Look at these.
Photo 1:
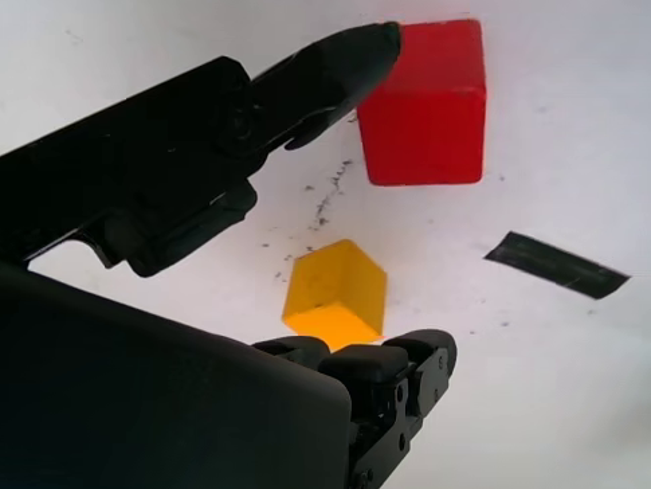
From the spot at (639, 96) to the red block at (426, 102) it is 10.7 cm.
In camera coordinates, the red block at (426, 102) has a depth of 19.8 cm.
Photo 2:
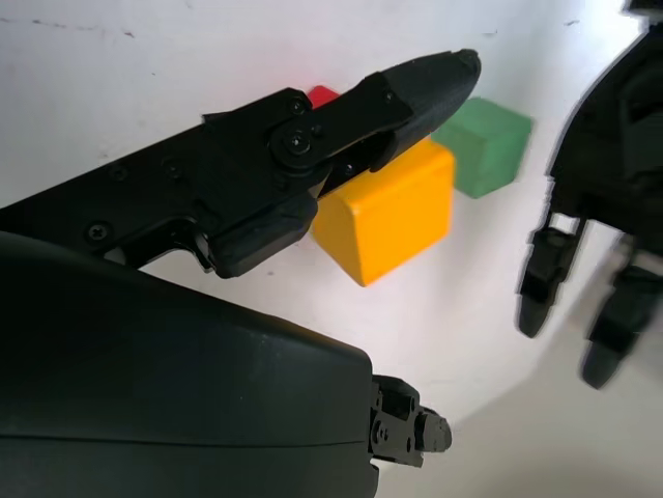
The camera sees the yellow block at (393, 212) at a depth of 14.2 cm.
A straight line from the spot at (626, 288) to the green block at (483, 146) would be 11.7 cm long.
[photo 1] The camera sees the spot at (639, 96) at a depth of 23.4 cm.
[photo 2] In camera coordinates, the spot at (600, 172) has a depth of 22.0 cm.
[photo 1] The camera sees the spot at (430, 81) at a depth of 19.8 cm.
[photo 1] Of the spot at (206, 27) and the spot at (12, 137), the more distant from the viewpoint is the spot at (12, 137).
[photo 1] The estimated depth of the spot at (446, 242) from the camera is 32.8 cm.
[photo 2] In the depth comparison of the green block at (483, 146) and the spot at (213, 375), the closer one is the spot at (213, 375).
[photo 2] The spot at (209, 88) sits 18.4 cm from the camera.
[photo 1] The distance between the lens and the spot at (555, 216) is 29.7 cm.
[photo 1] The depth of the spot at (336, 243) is 34.4 cm.
